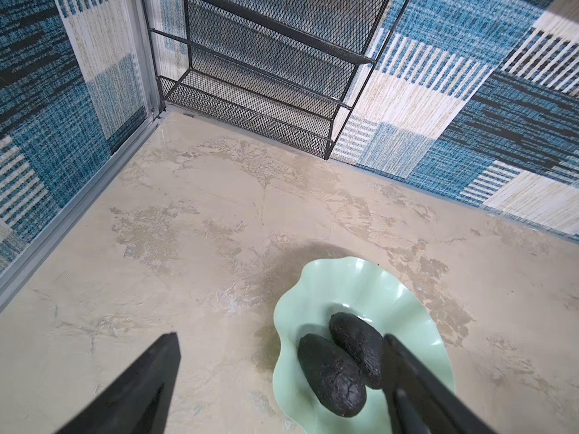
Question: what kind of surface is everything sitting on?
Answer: it's a beige, mottled surface that looks a bit like stone.

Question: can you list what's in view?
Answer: there's a pale green wavy-edged bowl with two dark avocado-like things in it, a black mesh rack, blue and white patterned panels and the gripper's fingers.

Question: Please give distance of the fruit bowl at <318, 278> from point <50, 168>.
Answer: About 17.3 inches

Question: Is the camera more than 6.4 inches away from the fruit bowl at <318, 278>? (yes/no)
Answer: Yes

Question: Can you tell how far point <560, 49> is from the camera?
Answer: About 16.0 inches

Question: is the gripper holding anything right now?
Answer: no, its fingers are open with nothing gripped between them.

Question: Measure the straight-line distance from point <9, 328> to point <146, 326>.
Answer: About 5.7 inches

